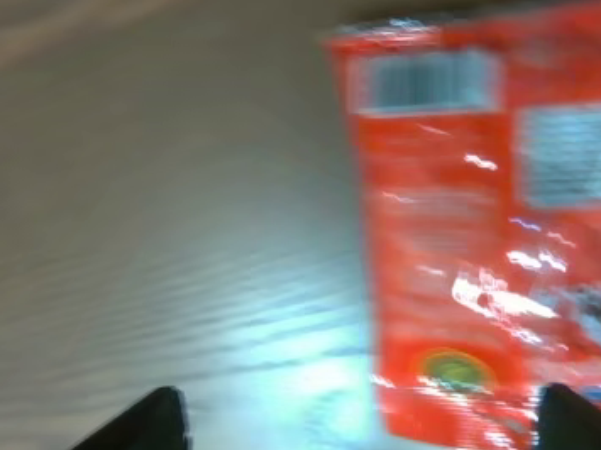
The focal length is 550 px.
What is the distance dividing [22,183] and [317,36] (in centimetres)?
15.3

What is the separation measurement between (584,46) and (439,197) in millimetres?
72

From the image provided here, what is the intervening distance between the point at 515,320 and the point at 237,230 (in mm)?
120

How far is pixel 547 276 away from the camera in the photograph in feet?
0.669

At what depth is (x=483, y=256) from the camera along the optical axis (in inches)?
8.23

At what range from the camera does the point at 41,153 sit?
0.253m

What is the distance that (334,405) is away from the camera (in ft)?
0.819

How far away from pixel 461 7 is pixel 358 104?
0.162ft

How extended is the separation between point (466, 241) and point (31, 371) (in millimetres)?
232

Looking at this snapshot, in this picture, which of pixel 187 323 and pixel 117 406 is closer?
pixel 187 323

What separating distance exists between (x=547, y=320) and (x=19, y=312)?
0.250 metres

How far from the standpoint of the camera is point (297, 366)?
0.249 meters

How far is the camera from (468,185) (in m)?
0.203

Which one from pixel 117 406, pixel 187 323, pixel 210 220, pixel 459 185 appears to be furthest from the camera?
pixel 117 406

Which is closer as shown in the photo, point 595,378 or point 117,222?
point 595,378

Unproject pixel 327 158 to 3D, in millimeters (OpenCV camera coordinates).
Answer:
(11, -26, 215)

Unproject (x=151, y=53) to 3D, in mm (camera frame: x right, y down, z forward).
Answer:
(-58, -68, 224)

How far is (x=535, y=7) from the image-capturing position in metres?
0.178

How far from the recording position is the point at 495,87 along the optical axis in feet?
0.622

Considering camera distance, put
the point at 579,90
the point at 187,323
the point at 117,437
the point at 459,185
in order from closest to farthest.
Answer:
the point at 117,437 < the point at 579,90 < the point at 459,185 < the point at 187,323

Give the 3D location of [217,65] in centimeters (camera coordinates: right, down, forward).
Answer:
(-3.2, -6.2, 21.7)

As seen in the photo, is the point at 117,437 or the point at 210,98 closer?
the point at 117,437

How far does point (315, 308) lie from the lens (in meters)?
0.238
